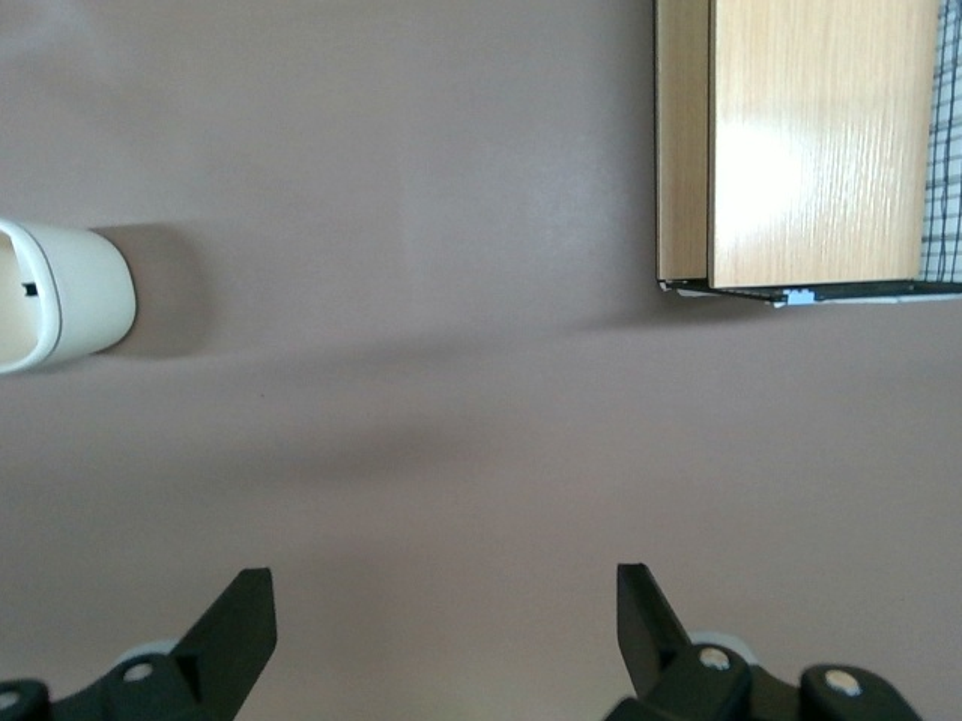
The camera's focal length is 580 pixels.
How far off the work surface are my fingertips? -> I'd estimate 18 in.
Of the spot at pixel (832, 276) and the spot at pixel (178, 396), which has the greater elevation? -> It's the spot at pixel (832, 276).
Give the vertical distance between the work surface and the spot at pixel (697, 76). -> It's 1 in up.
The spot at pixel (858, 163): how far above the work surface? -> Its height is 6 in.
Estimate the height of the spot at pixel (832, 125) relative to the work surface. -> Its height is 6 in.
